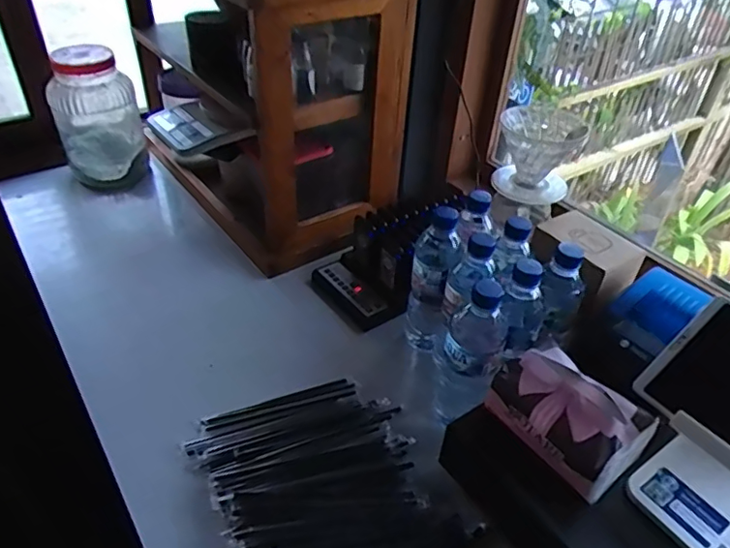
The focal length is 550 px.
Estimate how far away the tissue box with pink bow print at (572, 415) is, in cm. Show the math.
Edges: (513, 358), (629, 467)
True span: about 16.3 cm
Span in the image = sqrt((629 - 513)^2 + (467 - 358)^2) = 159 px
Distance = focal length * true span / span in the image = 550 * 16.3 / 159 = 56.4 cm
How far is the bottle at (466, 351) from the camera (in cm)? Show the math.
Edges: (500, 284), (439, 419)
True span: about 17.2 cm
Span in the image = sqrt((500 - 439)^2 + (419 - 284)^2) = 148 px
Distance = focal length * true span / span in the image = 550 * 17.2 / 148 = 63.9 cm
